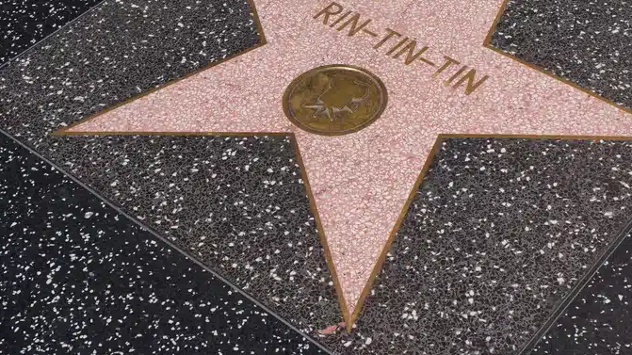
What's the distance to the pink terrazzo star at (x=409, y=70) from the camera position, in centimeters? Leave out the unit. 171
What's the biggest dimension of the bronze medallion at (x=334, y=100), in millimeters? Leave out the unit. 140
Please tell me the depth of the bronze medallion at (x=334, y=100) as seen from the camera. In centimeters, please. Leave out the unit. 169
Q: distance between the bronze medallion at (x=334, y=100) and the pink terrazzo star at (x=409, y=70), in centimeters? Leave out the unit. 11
